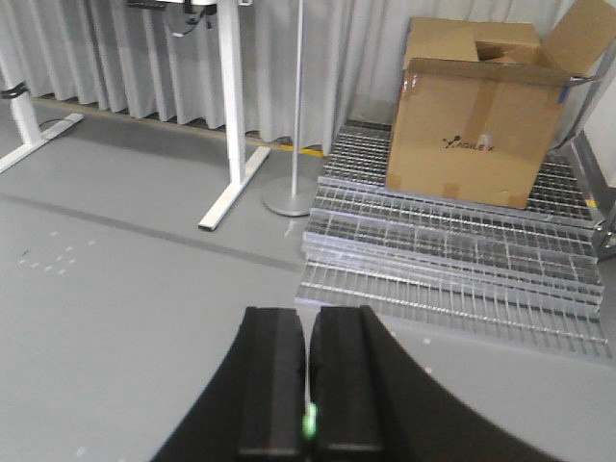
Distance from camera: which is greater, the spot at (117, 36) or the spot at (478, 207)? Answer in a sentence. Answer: The spot at (117, 36) is deeper.
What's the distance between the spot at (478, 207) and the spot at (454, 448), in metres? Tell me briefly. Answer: Approximately 1.68 m.
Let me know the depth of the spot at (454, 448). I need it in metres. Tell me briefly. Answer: Estimated at 0.07 m.
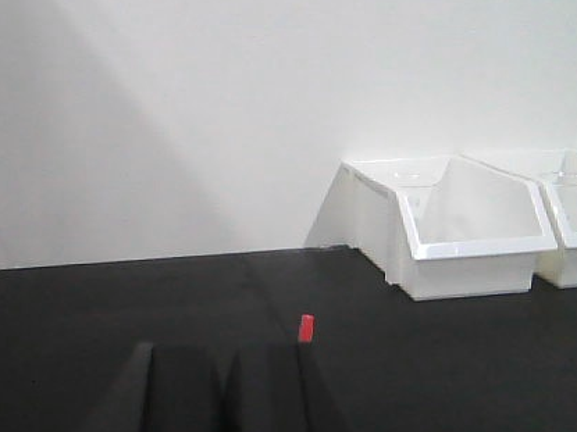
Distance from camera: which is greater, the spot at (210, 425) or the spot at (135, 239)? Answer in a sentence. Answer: The spot at (135, 239) is deeper.
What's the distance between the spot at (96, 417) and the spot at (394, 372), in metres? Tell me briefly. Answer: Approximately 0.51 m.
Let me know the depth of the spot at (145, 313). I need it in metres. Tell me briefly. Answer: Estimated at 0.69 m.
